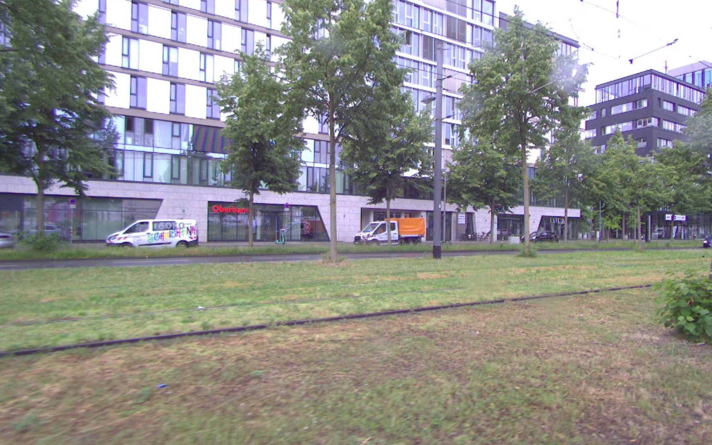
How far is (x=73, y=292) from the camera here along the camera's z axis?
311 inches

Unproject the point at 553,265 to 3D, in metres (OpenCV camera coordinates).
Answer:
(6.64, 1.38, 13.72)

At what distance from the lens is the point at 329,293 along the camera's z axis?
802 centimetres

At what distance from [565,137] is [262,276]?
36.4m

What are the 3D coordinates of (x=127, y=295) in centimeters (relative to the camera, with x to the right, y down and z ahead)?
(-420, 129, 784)

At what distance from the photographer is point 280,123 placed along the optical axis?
1502 centimetres

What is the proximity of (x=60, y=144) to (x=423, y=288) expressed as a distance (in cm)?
2119

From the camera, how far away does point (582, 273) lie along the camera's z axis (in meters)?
11.6

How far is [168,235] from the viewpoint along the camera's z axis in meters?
25.0

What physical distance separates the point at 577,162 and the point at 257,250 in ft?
97.6

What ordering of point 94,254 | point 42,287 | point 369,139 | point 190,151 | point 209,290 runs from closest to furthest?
1. point 209,290
2. point 42,287
3. point 369,139
4. point 94,254
5. point 190,151

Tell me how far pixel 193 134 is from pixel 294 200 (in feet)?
34.0

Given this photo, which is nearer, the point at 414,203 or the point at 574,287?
the point at 574,287

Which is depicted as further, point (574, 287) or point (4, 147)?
point (4, 147)

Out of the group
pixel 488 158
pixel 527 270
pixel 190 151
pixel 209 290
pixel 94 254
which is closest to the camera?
pixel 209 290

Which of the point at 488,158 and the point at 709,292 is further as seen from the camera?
the point at 488,158

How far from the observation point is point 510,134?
19152 mm

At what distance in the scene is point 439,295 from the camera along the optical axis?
306 inches

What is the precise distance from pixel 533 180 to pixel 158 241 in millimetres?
33859

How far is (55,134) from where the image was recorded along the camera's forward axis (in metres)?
20.9

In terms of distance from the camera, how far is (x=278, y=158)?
2314 cm

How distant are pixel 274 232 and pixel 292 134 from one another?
2400 centimetres

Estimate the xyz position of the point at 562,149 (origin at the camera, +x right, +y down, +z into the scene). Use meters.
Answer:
(19.72, -6.71, 39.08)
